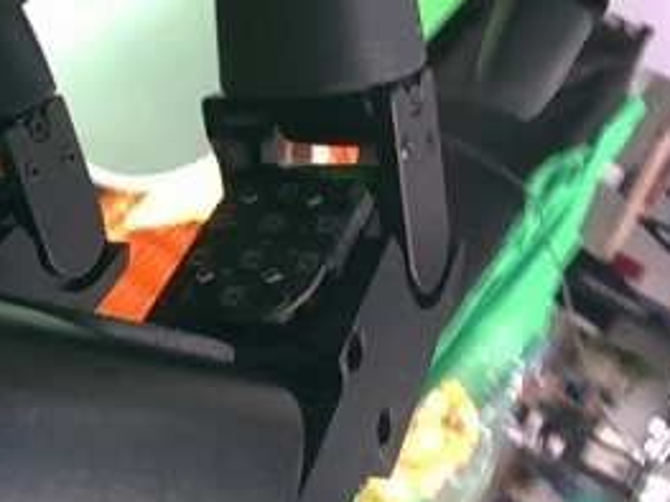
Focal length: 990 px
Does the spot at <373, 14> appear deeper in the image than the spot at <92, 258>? No.
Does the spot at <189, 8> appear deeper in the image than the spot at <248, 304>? Yes.
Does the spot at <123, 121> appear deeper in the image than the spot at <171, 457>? Yes.
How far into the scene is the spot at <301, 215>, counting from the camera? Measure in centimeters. About 11.4 cm.
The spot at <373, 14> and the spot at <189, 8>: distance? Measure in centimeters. About 31.4 cm.
